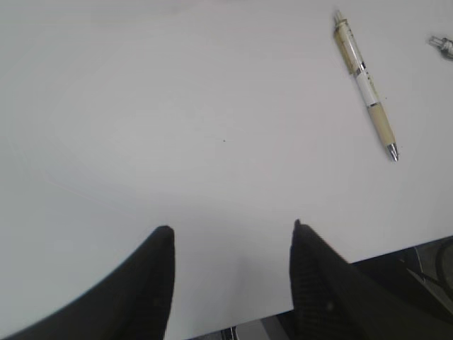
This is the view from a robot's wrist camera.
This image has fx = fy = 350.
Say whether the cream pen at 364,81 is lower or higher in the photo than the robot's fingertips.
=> higher
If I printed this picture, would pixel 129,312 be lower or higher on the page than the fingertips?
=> lower
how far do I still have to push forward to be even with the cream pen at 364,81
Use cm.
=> 22
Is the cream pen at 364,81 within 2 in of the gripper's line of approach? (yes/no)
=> no
